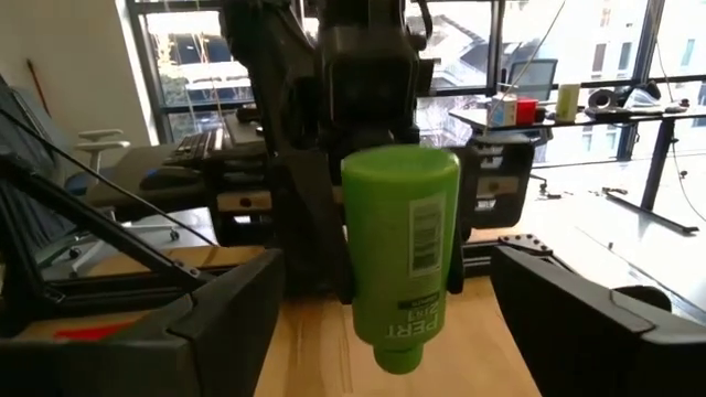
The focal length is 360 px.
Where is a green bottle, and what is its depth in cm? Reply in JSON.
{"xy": [400, 178], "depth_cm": 10.5}
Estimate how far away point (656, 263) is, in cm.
208.7
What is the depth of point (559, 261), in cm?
51.8
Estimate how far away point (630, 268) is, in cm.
205.1
